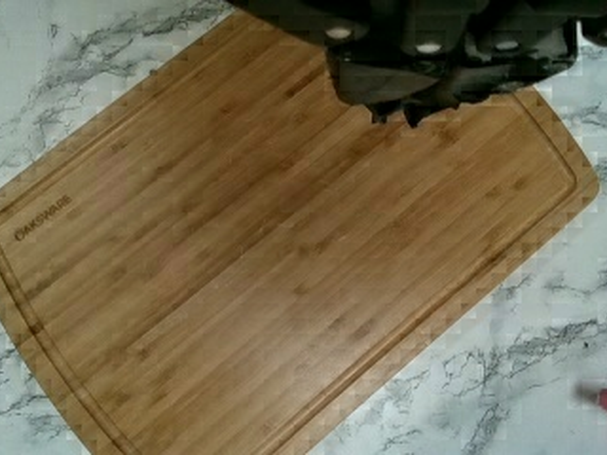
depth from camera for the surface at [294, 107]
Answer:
45.5 centimeters
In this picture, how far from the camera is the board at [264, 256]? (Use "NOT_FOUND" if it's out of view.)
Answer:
43.2 centimeters
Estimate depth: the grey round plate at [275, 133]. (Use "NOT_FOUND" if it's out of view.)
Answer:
NOT_FOUND
